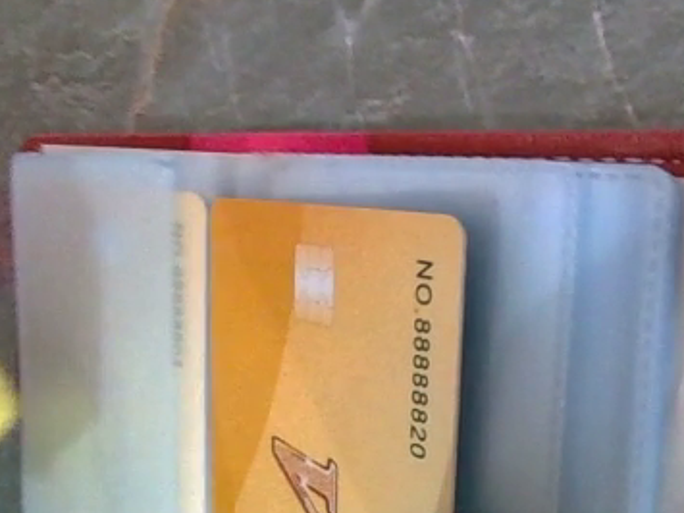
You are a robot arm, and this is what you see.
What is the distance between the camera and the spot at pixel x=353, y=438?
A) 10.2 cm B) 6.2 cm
A)
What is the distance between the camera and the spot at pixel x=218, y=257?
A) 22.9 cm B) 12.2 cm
B)
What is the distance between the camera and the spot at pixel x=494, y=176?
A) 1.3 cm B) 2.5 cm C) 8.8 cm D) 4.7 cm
C)
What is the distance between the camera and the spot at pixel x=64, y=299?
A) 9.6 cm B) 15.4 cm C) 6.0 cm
B)
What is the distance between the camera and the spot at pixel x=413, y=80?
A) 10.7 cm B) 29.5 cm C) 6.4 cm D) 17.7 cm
A)
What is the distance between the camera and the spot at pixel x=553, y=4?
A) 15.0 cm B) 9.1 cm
B)
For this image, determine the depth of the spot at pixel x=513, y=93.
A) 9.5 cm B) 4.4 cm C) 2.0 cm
A)
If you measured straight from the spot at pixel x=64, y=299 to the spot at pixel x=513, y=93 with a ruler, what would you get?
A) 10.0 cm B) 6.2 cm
A)
